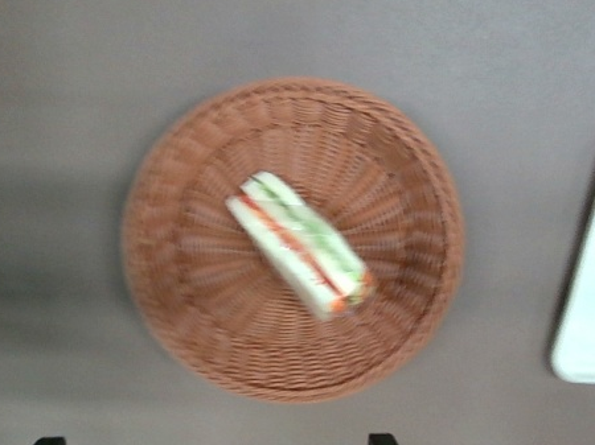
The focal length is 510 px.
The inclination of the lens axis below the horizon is 76°.
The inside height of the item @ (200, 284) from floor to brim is 4.5 cm.
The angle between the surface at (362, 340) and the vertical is 40°.
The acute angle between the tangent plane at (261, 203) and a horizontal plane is 48°.
